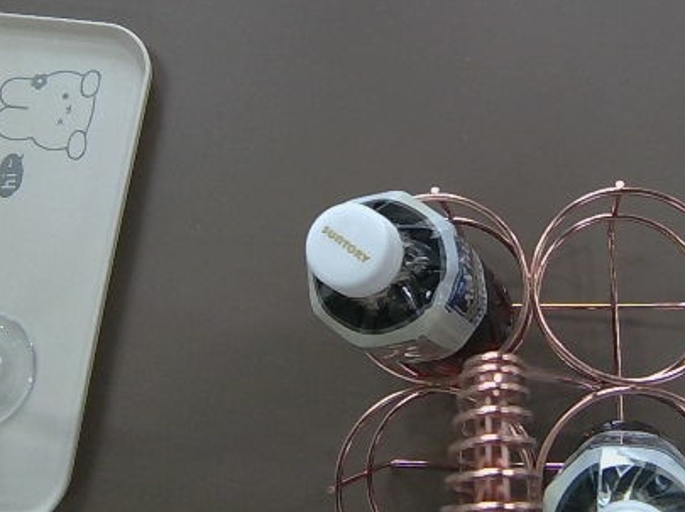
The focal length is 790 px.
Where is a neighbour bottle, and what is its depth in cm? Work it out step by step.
Position in the image: (398, 281)
Edges: (357, 346), (453, 223)
Apparent size = √((453 − 357)² + (346 − 223)²) = 156 px
Real size ≈ 6.1 cm
Distance = focal length × real size ÷ apparent size = 790 × 6.1 ÷ 156 = 30.9 cm
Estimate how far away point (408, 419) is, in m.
0.452
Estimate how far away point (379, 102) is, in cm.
50.1
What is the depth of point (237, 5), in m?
0.518
